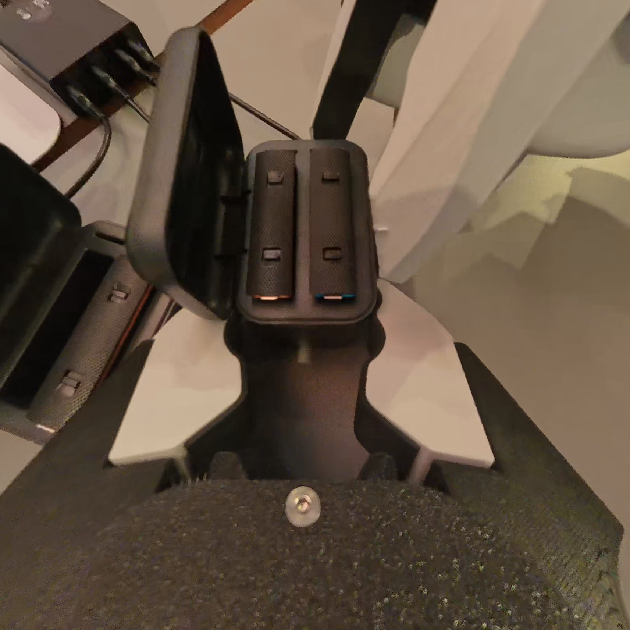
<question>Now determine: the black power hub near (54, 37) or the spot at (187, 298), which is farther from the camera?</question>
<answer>black power hub near (54, 37)</answer>
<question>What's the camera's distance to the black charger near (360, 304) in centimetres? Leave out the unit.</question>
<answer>9.5</answer>
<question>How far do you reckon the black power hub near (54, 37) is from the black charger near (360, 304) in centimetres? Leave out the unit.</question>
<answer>27.4</answer>
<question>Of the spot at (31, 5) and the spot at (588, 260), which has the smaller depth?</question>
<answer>spot at (588, 260)</answer>
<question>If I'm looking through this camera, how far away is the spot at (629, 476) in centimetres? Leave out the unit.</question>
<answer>12.1</answer>
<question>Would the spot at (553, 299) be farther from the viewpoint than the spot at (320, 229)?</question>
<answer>Yes</answer>
